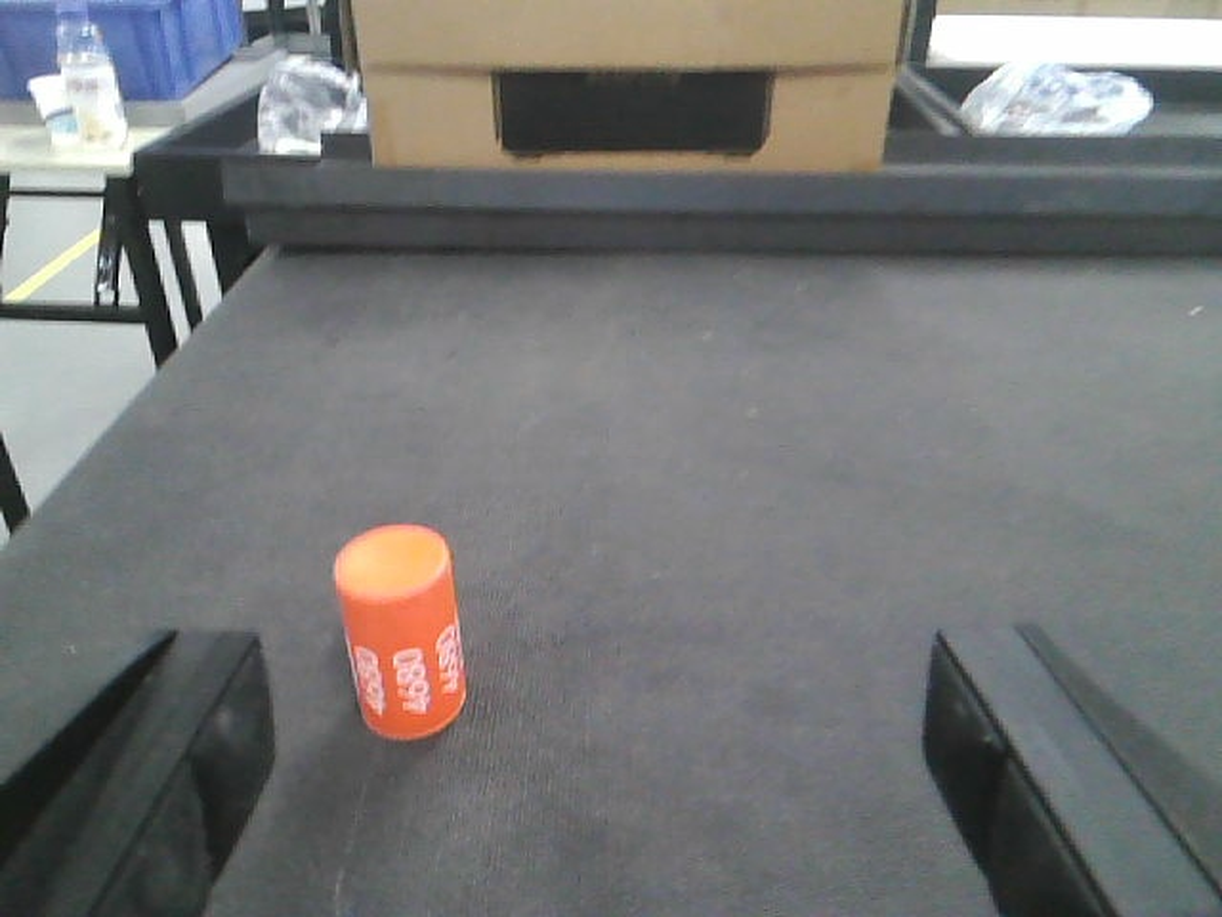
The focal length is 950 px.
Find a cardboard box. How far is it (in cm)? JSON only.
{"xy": [478, 85], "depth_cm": 82.0}
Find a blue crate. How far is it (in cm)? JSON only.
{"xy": [167, 42], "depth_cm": 139.2}
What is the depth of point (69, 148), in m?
1.306
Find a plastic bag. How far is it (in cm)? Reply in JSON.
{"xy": [1028, 100], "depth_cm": 152.4}
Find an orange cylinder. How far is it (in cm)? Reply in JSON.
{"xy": [396, 568], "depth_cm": 38.0}
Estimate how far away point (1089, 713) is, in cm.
9.2
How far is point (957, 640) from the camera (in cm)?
10.2
